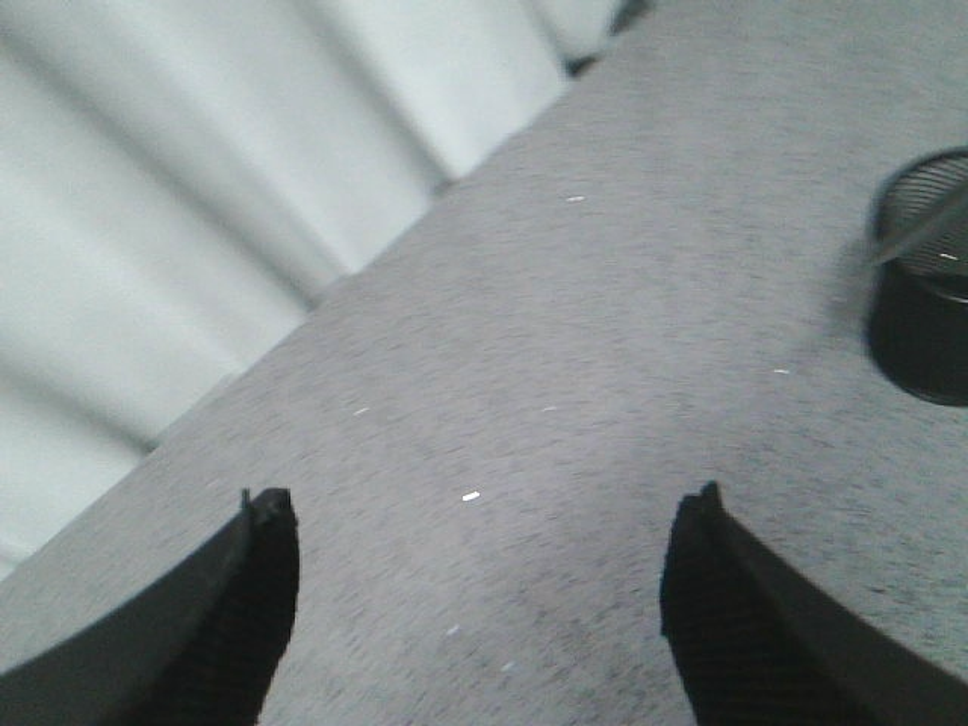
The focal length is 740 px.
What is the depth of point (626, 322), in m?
0.469
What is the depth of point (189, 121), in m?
0.433
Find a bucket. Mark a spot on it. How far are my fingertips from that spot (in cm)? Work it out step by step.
Where the fingertips would meet: pixel (482, 544), depth ≈ 11.6 cm
Bucket: pixel (926, 318), depth ≈ 33.9 cm
Ahead = object depth − fingertip depth = 33.9 − 11.6 = 22.3 cm
Right of the fingertips ≈ 19.9 cm
Down from the fingertips ≈ -4.0 cm
Total distance = √(ahead² + right² + down²) = √(22.3² + 19.9² + (-4.0)²) = 30.2 cm
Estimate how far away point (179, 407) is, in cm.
54.6
